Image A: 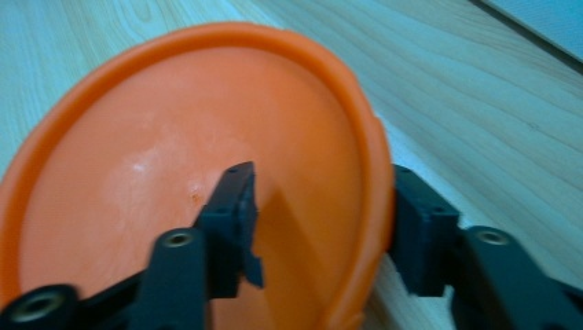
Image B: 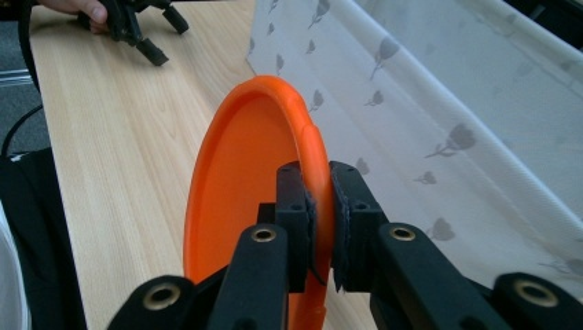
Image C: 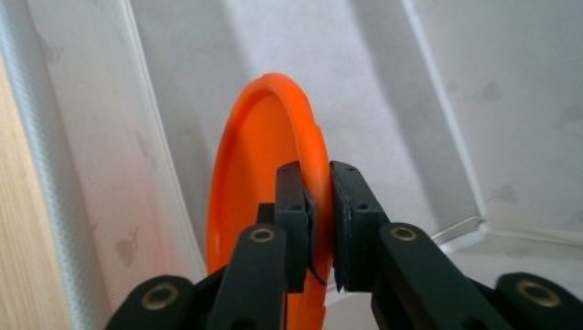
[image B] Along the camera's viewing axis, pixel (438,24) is 19 in out.
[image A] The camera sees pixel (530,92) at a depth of 5 in.
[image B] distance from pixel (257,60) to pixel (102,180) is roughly 11 in
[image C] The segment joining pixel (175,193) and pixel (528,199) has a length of 12 in.
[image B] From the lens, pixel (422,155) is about 9 in away.
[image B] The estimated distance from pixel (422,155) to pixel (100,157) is 13 in.
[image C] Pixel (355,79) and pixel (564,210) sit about 8 in from each other.
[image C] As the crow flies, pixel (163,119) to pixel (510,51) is 11 in.
